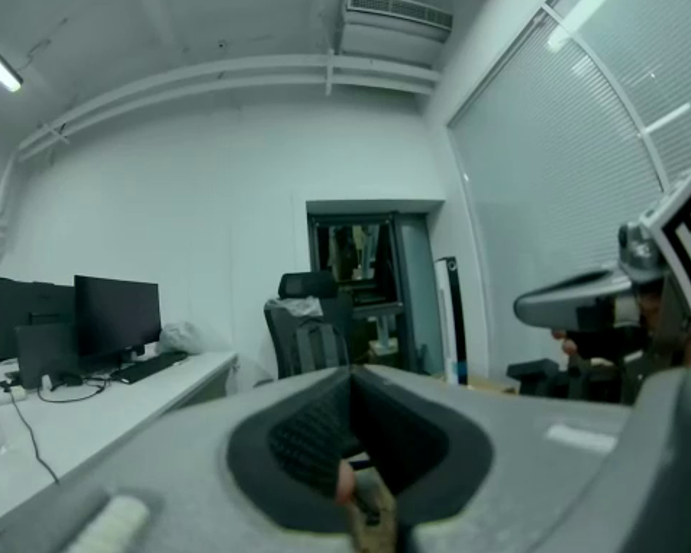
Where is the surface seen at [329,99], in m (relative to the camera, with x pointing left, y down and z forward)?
(0.139, -1.602, 1.631)

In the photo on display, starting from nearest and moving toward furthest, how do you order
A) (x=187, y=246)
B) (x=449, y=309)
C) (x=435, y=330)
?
1. (x=449, y=309)
2. (x=187, y=246)
3. (x=435, y=330)

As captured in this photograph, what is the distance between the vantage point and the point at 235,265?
1379 millimetres

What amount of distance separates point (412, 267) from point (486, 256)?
2.246 ft

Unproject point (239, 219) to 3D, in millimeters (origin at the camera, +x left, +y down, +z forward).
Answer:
(741, -396, 1411)

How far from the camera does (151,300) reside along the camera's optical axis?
1.03 metres

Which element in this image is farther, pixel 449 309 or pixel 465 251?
pixel 465 251

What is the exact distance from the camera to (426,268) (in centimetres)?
197.3

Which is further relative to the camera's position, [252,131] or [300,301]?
[252,131]

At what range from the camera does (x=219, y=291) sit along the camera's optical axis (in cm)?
134.7

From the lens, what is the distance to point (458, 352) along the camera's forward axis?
113.6cm

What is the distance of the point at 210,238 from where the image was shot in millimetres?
1369

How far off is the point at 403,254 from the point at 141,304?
185.2cm

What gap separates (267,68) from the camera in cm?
125.2

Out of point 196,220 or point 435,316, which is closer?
point 196,220

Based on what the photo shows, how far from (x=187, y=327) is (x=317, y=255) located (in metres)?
1.05

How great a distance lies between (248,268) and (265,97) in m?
1.56

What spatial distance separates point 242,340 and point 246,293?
31.7cm

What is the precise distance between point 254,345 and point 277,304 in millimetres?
413

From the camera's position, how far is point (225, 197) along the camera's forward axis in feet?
4.62

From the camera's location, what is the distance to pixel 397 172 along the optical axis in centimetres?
162.9

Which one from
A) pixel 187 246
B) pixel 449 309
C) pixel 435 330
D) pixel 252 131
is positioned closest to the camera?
pixel 449 309

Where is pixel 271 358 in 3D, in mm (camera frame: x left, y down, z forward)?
(477, 538, 1352)
